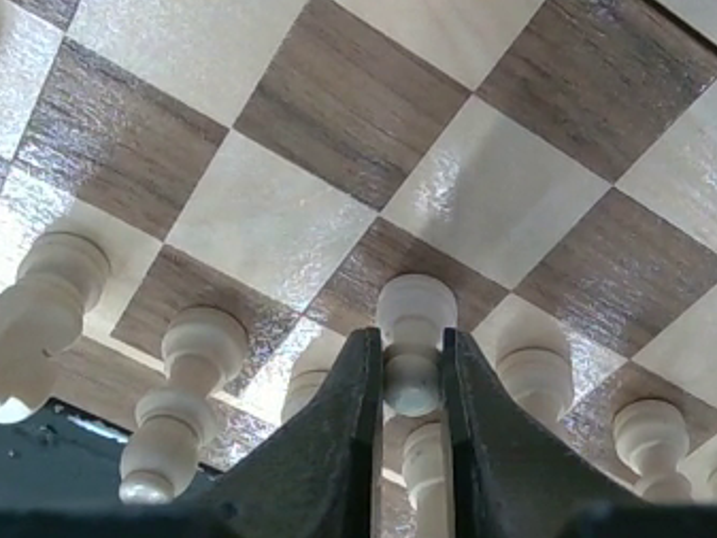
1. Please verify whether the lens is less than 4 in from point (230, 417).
no
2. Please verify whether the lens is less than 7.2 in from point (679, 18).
yes
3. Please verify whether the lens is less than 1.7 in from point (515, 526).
no
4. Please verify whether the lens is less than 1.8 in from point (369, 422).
no
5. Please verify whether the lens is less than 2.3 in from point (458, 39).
no
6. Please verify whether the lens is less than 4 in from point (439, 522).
no
